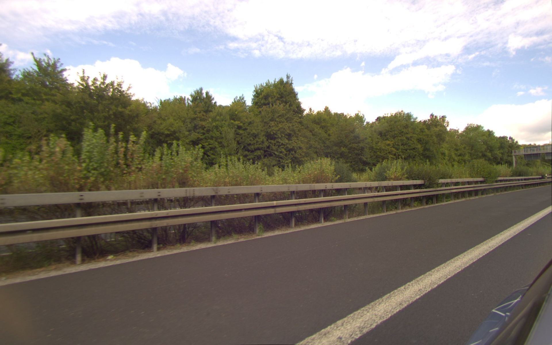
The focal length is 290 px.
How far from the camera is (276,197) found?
8920 millimetres

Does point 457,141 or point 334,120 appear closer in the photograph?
point 334,120

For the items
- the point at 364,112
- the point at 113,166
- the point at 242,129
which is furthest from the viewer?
the point at 364,112

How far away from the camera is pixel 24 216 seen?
5282mm

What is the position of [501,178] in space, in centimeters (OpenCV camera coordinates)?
(1919, 78, 2389)

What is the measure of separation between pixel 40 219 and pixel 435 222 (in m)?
9.66

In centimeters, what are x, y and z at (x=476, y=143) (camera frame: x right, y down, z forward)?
(5523, -677, 7726)

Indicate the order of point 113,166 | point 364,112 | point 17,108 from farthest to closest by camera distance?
point 364,112, point 17,108, point 113,166

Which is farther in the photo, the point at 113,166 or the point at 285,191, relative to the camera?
the point at 285,191

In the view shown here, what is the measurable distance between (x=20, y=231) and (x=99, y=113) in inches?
795

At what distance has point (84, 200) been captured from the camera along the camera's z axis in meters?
5.00

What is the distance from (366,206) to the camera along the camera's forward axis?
1112cm

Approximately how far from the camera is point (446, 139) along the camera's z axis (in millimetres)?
69582

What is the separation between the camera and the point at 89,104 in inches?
855

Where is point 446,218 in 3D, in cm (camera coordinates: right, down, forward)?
(550, 151, 902)

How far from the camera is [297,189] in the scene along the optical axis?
841 centimetres

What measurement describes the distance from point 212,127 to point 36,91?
51.3 feet

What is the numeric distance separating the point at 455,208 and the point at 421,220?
4.09 metres

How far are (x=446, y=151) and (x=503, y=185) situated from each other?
4540 centimetres

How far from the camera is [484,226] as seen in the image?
25.6 ft

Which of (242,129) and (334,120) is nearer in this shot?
(242,129)

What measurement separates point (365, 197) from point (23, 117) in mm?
25557

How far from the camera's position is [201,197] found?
6.78 meters
